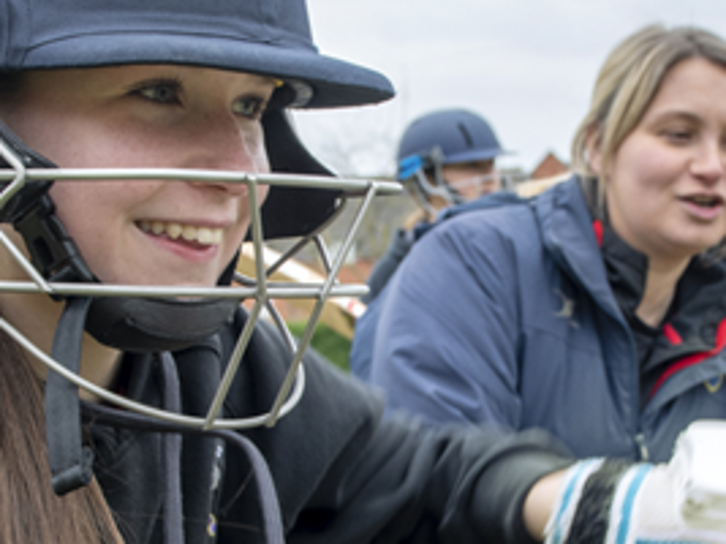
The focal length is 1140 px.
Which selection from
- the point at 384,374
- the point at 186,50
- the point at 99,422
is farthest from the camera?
the point at 384,374

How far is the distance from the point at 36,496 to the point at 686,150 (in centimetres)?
175

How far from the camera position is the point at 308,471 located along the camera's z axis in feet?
5.47

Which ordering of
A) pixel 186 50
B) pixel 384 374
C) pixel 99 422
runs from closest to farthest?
pixel 186 50 → pixel 99 422 → pixel 384 374

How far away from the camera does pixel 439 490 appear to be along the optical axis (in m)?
1.71

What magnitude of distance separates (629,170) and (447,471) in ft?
3.72

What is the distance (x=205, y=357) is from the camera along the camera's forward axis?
164cm

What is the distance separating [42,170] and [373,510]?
2.54 feet

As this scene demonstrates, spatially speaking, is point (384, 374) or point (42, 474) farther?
point (384, 374)

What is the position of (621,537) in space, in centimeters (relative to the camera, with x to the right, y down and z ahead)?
(30, 31, 134)

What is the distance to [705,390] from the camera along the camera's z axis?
261cm

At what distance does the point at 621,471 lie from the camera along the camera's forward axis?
142 centimetres

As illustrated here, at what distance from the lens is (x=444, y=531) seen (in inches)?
65.9

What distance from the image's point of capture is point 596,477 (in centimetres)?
144

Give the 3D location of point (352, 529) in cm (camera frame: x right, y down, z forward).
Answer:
(-2, 39, 171)

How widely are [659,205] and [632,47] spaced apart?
0.39 m

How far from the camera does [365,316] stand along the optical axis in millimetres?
3272

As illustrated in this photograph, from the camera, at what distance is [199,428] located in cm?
134

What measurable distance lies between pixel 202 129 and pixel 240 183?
0.35 feet

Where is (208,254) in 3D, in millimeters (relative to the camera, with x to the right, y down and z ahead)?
(-189, -22, 1377)

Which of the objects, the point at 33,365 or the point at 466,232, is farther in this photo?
the point at 466,232

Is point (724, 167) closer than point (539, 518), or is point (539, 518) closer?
point (539, 518)

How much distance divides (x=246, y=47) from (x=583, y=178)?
5.39 ft
